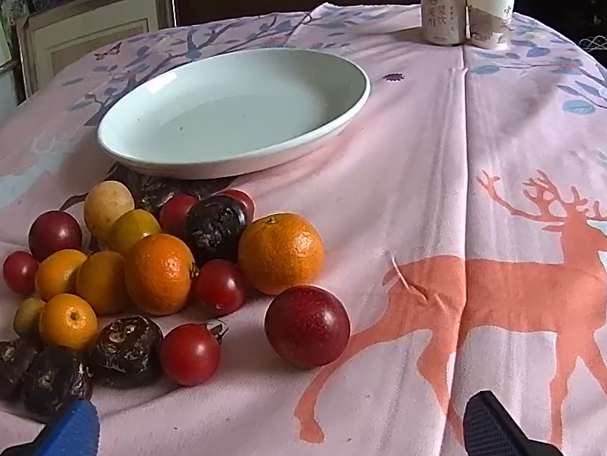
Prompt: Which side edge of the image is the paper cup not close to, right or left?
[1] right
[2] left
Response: 2

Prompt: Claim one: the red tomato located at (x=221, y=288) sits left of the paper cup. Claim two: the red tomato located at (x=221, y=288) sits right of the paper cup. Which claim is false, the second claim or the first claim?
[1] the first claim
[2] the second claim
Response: 2

